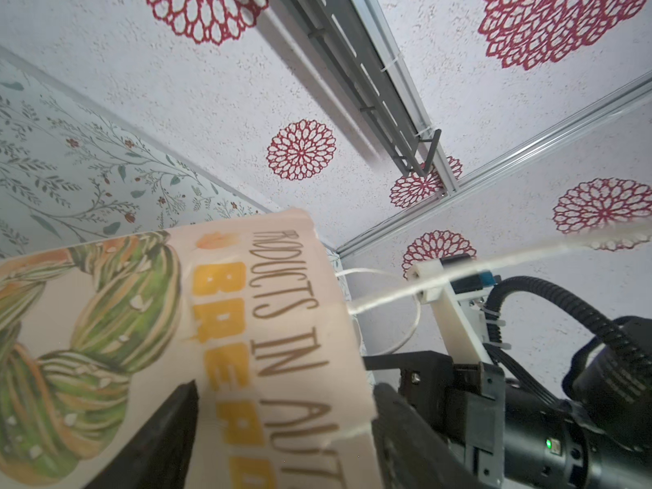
A string stretched from pixel (x=279, y=353) to pixel (x=439, y=406) would measure 15.4 centimetres.
From the camera's viewpoint, the closer of pixel (x=181, y=212) and pixel (x=279, y=353) is pixel (x=279, y=353).
The estimated depth of pixel (x=350, y=219) from the camera is 94.4 centimetres.
